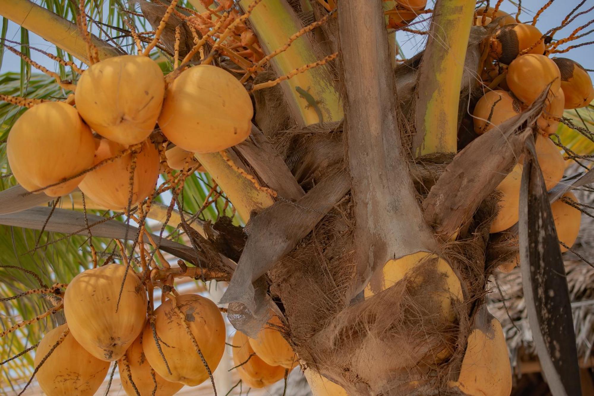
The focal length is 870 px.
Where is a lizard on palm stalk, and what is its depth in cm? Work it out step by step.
Pixel: (310, 102)
Edges: (298, 87), (323, 121)
Span in the image = √((323 − 298)² + (121 − 87)²) = 42 px
Actual span ≈ 9.0 cm
Depth = focal length × actual span / span in the image = 870 × 9.0 / 42 = 186.4 cm
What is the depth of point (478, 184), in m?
1.602
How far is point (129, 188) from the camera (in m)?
1.459
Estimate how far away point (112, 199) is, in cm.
149.5
